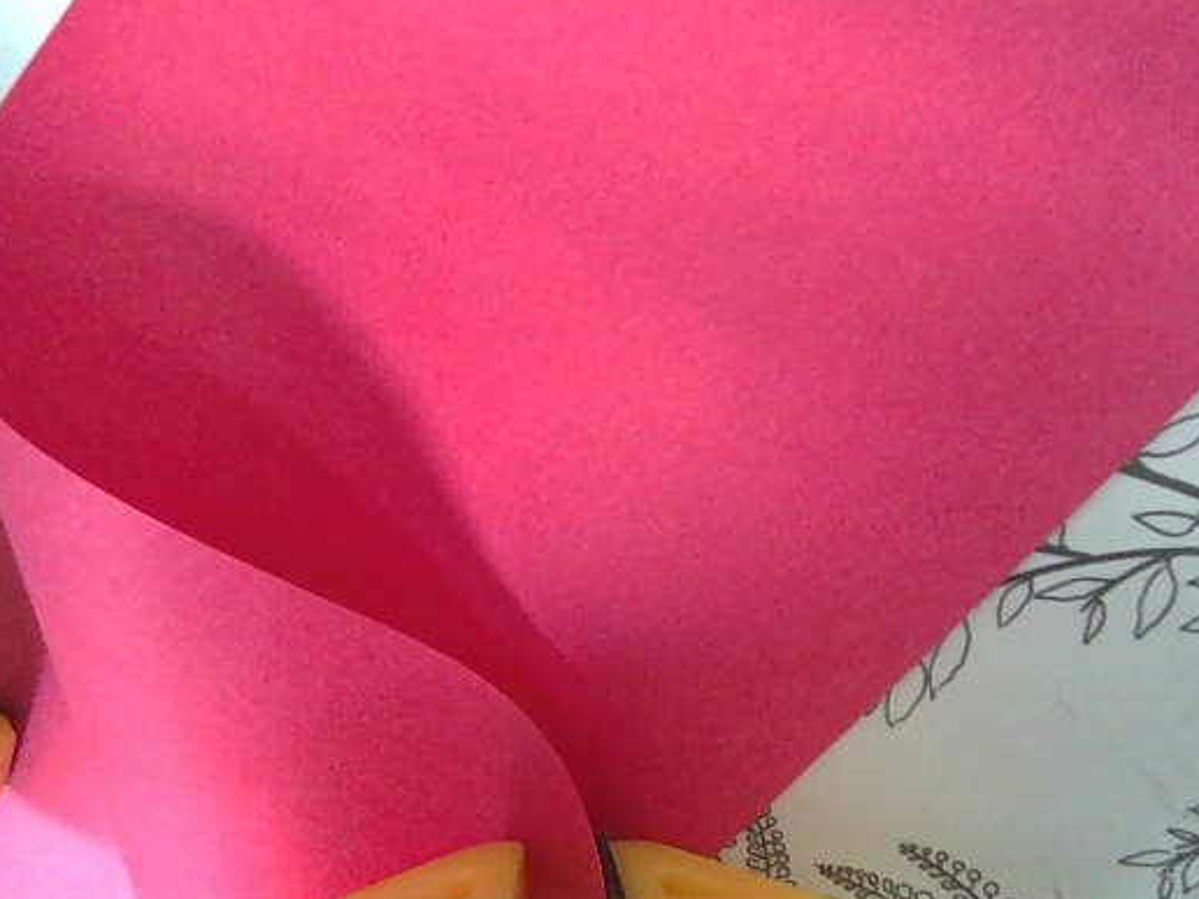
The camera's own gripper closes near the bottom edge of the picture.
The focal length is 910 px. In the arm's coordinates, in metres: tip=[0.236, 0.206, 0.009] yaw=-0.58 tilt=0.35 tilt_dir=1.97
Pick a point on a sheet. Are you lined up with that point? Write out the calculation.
Sheet: pixel (621, 326)
Spot straight below the gripper: (569, 879)
Offset right in the image ~ 0.007 m
Offset up in the image ~ 0.056 m
Image right, in the arm's axes = (cos(yaw), sin(yaw)) = (cos(-0.58), sin(-0.58)) = (0.836, -0.548)
Image up, in the arm's axes = (-sin(yaw), cos(yaw)) = (0.548, 0.836)
Move = offset right * image right + offset up * image up = 0.007 * (0.836, -0.548) + 0.056 * (0.548, 0.836) = (0.037, 0.043) m
New position = tip + move = (0.236, 0.206) + (0.037, 0.043) = (0.273, 0.249) m
Distance to move = sqrt(0.037**2 + 0.043**2) = 0.057 m
Lined up (within 0.02 m)? 0.057 >= 0.02, so no
